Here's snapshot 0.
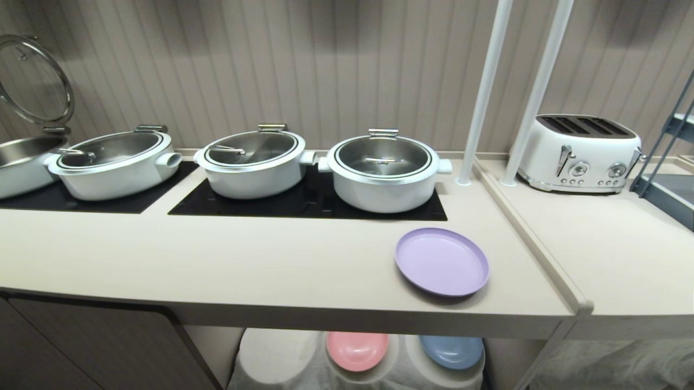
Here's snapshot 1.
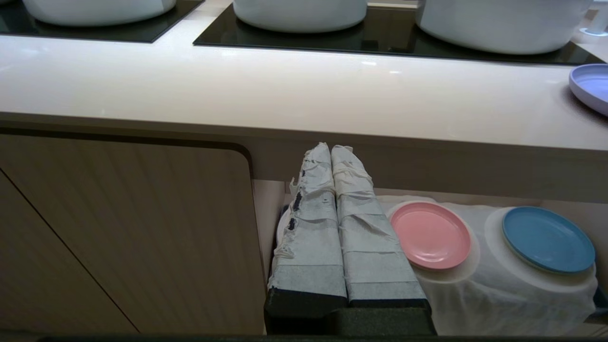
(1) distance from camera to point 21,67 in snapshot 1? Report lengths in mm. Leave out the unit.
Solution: 533
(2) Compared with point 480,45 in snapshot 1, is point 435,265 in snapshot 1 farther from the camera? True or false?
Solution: True.
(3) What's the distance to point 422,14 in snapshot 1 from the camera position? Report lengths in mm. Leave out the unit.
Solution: 685
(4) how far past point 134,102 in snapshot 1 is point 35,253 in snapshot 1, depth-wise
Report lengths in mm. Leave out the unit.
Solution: 221
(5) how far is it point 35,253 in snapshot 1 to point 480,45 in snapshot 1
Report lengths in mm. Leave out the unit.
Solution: 1028
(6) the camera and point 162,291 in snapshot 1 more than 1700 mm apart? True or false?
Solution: False.
